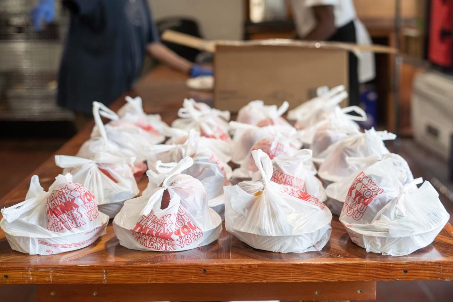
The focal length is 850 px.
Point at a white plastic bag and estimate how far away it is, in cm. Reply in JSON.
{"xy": [169, 216], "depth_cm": 198.5}
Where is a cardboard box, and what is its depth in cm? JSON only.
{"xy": [274, 68], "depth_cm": 300.7}
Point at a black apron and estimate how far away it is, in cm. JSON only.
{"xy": [353, 58], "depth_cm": 335.1}
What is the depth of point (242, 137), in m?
2.470
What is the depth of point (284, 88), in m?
3.040
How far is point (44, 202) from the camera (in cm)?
202.3
